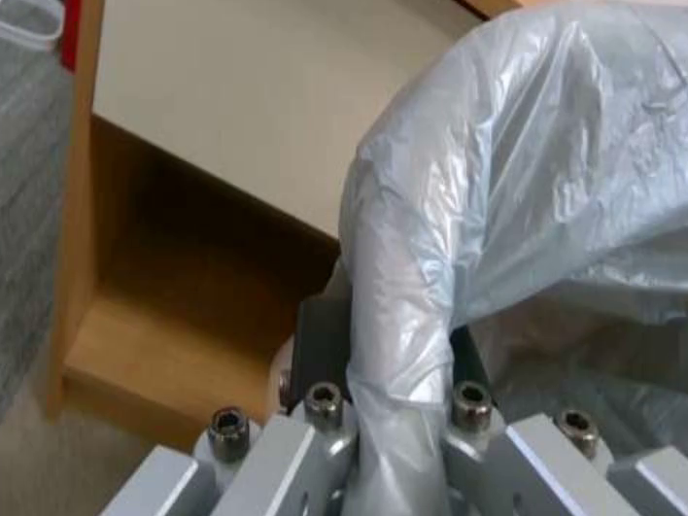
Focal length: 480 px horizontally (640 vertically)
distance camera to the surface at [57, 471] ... 432 mm
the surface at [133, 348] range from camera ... 460 mm
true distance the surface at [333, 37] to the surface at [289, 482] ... 240 mm
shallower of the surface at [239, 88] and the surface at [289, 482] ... the surface at [289, 482]
